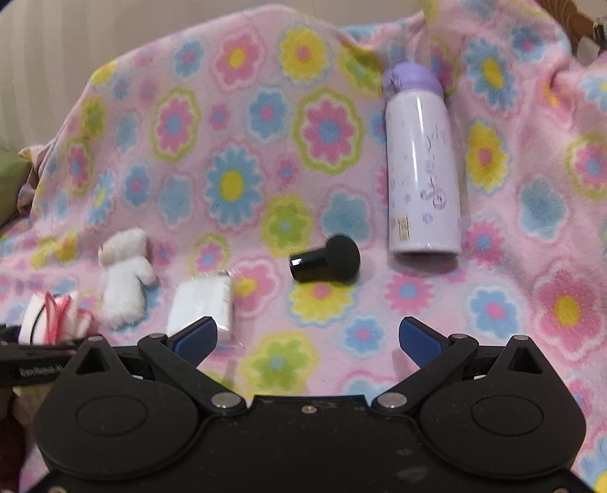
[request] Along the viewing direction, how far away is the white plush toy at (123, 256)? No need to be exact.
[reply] 24 cm
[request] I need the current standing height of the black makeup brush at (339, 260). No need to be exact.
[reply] 3 cm
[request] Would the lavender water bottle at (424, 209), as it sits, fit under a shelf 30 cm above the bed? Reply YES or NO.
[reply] YES
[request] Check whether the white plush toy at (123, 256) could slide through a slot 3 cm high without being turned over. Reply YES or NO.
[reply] NO
